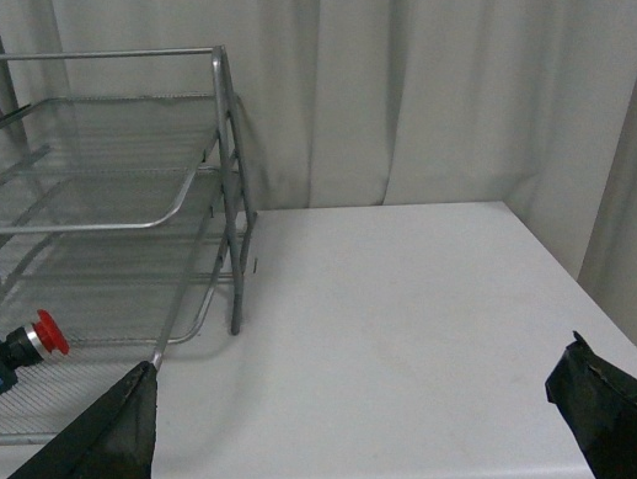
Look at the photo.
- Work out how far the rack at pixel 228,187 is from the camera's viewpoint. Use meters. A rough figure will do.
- Approx. 0.52 metres
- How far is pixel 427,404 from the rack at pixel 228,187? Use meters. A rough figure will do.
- Approx. 0.29 metres
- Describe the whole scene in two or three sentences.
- A grey metal rack with mesh shelves stands on the left of a white table, and a black object with a red cap-like end lies on its lowest shelf. Pale curtains hang behind the table, which is otherwise empty. Two dark gripper fingers reach in from the bottom corners.
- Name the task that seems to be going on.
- Possibly picking an item from a rack, or placing one there.
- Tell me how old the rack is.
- Can't tell from the photo.
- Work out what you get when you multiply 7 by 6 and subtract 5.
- The result is 37.
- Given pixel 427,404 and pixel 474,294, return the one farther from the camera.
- Pixel 474,294
